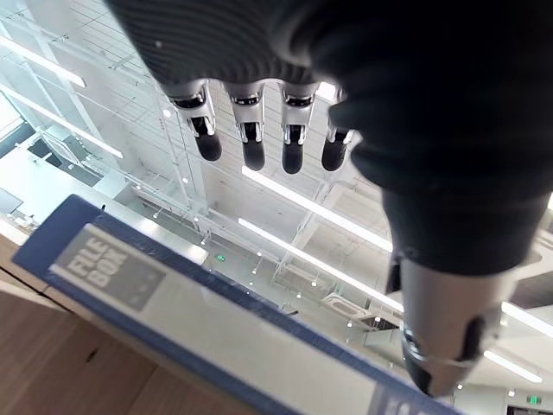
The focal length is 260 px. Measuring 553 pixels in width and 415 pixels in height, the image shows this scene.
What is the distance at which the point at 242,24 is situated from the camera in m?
0.054

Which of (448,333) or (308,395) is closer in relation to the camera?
(448,333)

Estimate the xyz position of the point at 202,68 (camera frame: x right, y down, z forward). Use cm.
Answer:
(-2.3, -4.0, 7.3)

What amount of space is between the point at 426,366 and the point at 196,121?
151 mm

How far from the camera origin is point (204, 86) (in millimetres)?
96

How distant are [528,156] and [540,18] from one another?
0.062ft

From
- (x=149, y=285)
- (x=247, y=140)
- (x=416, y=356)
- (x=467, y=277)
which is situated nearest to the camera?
(x=467, y=277)

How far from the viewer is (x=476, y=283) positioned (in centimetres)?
6.1

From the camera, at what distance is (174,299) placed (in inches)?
5.62

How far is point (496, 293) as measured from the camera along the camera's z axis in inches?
2.47

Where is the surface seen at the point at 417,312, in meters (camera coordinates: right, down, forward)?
(0.039, 0.028, 0.076)

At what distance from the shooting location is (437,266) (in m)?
0.061

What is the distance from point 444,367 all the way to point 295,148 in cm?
14.6

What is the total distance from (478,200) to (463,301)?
3.3 cm

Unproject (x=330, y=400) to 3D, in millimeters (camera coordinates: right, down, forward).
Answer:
(27, 109, 156)

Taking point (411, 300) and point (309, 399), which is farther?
point (309, 399)

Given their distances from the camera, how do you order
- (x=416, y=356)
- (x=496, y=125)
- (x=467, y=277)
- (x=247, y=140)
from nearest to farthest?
(x=496, y=125)
(x=467, y=277)
(x=416, y=356)
(x=247, y=140)

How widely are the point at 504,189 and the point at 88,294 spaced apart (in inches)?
6.45

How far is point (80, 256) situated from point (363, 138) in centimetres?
14.9

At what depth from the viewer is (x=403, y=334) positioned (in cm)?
9.4

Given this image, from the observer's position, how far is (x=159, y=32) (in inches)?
2.37

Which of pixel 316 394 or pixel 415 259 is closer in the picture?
pixel 415 259

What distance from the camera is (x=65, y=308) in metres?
0.159
